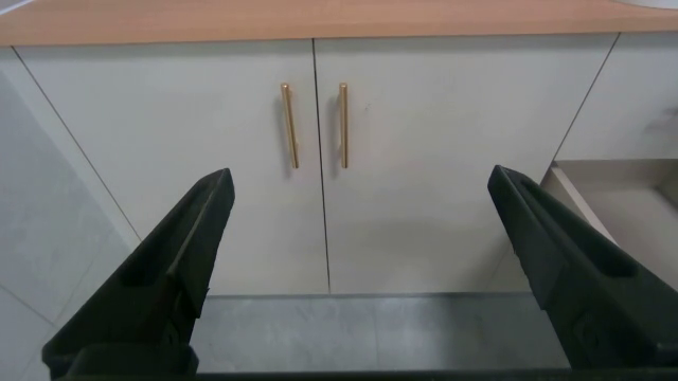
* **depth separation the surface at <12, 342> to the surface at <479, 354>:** 424 mm
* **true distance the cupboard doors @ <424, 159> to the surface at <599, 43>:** 276 mm
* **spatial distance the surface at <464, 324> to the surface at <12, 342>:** 921 mm
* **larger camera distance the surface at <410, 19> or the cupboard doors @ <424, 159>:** the cupboard doors @ <424, 159>
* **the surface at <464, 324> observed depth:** 924 mm
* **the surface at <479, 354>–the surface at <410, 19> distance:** 819 mm
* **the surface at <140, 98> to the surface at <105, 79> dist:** 46 mm
